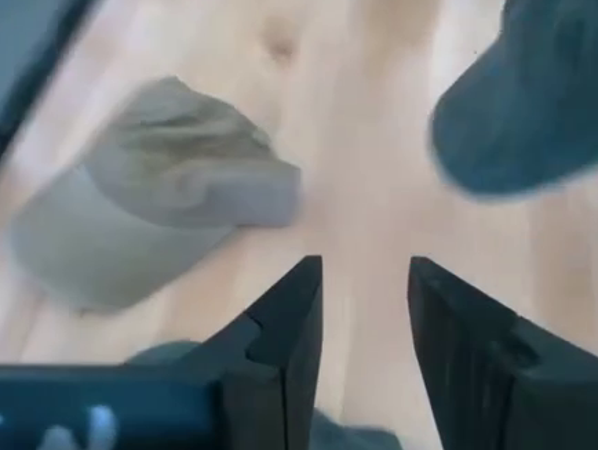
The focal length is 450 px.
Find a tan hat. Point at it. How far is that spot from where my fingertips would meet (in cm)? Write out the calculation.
Where the fingertips would meet: at (365, 289), depth ≈ 10.9 cm
Tan hat: at (179, 177), depth ≈ 33.7 cm
Ahead = object depth - fingertip depth = 33.7 - 10.9 = 22.8 cm
Right of the fingertips ≈ -11.8 cm
Down from the fingertips ≈ -4.5 cm
Straight-line distance = √(ahead² + right² + down²) = √(22.8² + (-11.8)² + (-4.5)²) = 26.1 cm
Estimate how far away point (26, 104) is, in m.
0.427
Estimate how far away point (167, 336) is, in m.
0.331
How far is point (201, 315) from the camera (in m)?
0.338
